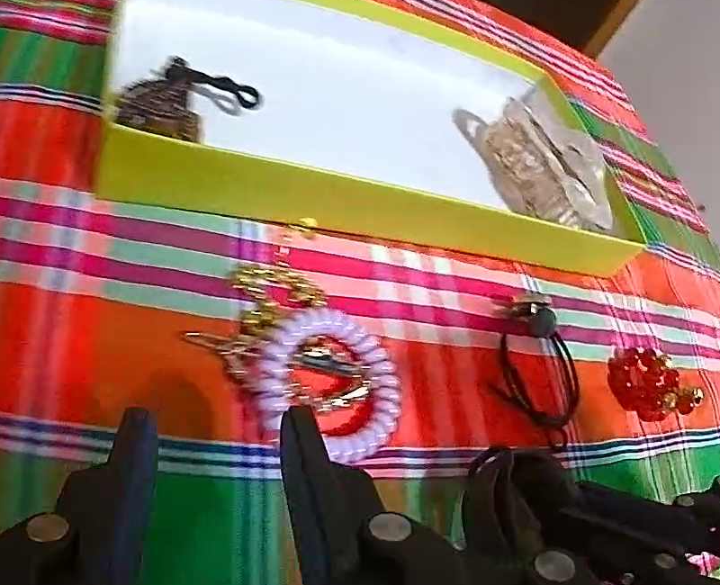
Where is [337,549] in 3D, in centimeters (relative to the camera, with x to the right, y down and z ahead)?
(-0.2, 3.9, 7.8)

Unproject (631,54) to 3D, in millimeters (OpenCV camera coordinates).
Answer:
(1086, -861, 1790)

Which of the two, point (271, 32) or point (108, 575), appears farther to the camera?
point (271, 32)

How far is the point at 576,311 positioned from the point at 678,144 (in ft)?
6.116

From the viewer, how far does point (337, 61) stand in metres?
0.290

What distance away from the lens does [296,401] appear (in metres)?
0.170

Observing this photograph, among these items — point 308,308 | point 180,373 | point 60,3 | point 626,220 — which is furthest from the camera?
point 626,220

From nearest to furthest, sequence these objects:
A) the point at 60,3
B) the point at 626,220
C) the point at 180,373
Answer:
the point at 180,373
the point at 60,3
the point at 626,220

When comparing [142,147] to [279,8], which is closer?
[142,147]

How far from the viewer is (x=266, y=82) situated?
0.251 meters

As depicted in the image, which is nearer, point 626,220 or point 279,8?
point 279,8

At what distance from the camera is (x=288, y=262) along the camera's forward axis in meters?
0.201

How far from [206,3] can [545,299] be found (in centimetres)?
23.1

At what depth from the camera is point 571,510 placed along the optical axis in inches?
6.72

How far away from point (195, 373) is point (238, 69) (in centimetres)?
15.8

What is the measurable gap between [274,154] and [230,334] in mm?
88

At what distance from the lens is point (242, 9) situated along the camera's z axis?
268 mm

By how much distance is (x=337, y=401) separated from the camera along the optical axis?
0.175 meters

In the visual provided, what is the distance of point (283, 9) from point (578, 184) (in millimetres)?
184

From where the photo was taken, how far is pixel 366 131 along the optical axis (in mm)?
264

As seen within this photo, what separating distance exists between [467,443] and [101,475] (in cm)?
14.2

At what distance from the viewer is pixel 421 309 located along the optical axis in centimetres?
22.0

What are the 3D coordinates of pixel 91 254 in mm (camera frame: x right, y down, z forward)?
(-86, -12, 163)
